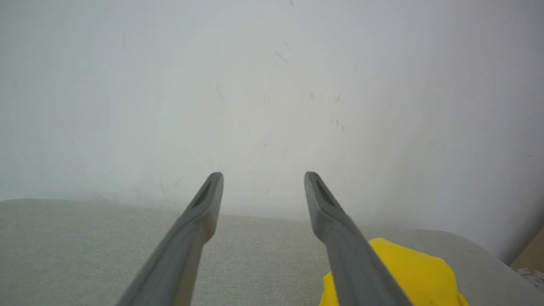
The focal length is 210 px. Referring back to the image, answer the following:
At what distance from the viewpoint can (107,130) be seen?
430 millimetres

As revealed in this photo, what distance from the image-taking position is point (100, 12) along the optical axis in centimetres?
35.1

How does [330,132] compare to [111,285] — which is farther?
[330,132]

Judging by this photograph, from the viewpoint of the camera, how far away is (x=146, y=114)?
1.405ft

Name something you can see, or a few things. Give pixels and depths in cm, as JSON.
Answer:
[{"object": "garment", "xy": [408, 272], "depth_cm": 20.5}]

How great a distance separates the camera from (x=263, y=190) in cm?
52.7

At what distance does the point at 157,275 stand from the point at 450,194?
801mm

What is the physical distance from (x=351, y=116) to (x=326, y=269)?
323 mm

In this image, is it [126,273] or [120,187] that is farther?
[120,187]

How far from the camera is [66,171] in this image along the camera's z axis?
0.450 metres

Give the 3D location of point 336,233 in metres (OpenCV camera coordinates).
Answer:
(0.023, 0.029, 0.071)

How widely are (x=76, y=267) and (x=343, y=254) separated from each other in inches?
13.14

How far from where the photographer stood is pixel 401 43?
1.418 ft

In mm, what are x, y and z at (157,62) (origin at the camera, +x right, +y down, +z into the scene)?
(-215, -166, 395)

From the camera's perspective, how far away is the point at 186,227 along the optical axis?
7.2 centimetres

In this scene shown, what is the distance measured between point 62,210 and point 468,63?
0.880 m

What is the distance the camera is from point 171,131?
0.447m
